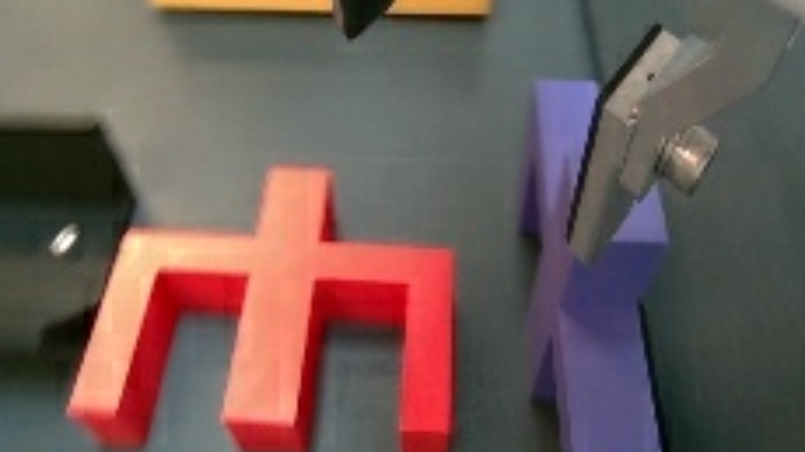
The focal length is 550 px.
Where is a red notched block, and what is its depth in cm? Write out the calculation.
Location: (285, 282)
Endpoints: (104, 303), (450, 319)
Apparent size = √((450 - 104)² + (319 - 303)²) = 346 px
Real size ≈ 15.4 cm
Distance from the camera = focal length · real size / apparent size = 550 · 15.4 / 346 = 24.5 cm
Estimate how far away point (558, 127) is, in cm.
24.7
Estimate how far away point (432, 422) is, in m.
0.223
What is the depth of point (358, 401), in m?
0.257
